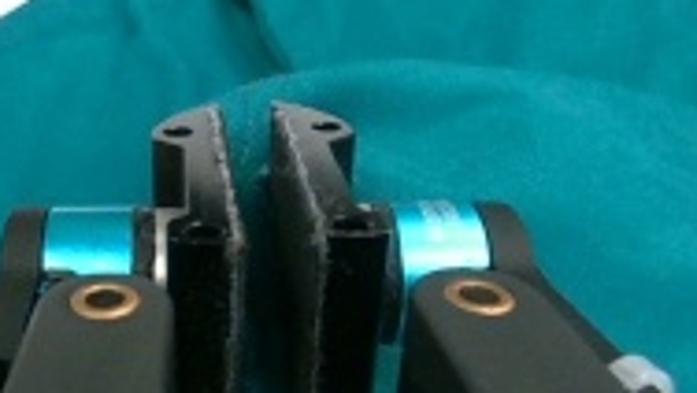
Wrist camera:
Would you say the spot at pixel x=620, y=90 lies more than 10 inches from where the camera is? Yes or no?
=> No.
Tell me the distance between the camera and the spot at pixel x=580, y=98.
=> 7.4 inches.
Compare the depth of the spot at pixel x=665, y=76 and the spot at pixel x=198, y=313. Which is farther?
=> The spot at pixel x=665, y=76.
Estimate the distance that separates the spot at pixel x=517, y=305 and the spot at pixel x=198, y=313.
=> 1.3 inches.
